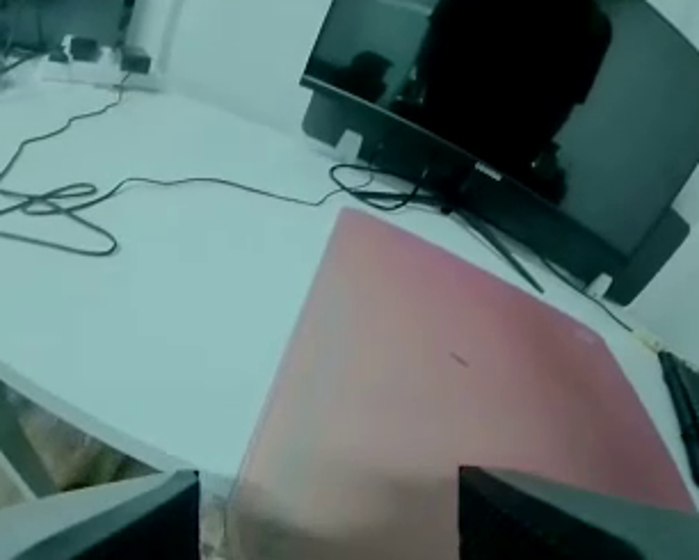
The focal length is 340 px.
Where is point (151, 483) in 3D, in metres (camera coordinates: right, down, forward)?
(-0.048, 0.049, 0.069)

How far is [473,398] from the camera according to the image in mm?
231

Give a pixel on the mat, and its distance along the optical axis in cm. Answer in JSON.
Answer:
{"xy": [464, 389], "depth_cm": 23.5}

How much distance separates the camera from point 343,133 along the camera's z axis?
1.958ft

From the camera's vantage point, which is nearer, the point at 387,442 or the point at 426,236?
the point at 387,442

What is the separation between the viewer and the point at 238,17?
23.64 inches

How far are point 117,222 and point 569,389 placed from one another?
42.8 centimetres

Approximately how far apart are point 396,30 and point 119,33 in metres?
0.57

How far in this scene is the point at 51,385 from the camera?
12.1cm

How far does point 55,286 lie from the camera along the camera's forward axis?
160mm

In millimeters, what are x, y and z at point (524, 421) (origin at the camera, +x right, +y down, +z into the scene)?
(133, 106, 233)

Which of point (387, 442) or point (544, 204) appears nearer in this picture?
point (387, 442)

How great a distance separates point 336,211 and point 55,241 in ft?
0.96

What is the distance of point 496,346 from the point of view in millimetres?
306

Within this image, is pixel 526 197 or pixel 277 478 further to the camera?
pixel 526 197

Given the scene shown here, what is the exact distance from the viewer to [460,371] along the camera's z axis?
25.1cm

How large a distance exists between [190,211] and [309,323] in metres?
0.15

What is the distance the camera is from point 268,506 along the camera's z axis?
0.12 metres
